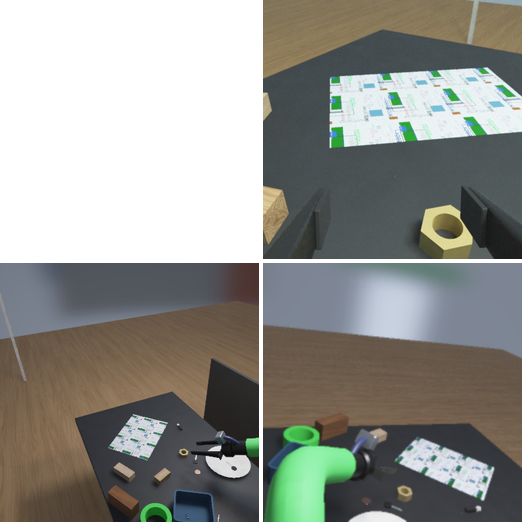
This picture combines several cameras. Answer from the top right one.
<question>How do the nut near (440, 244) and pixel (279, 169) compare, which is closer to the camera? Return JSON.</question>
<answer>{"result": "nut near (440, 244)"}</answer>
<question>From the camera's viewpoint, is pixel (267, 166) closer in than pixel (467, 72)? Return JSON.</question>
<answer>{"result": true}</answer>
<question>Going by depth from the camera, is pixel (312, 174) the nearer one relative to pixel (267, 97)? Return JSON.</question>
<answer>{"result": true}</answer>
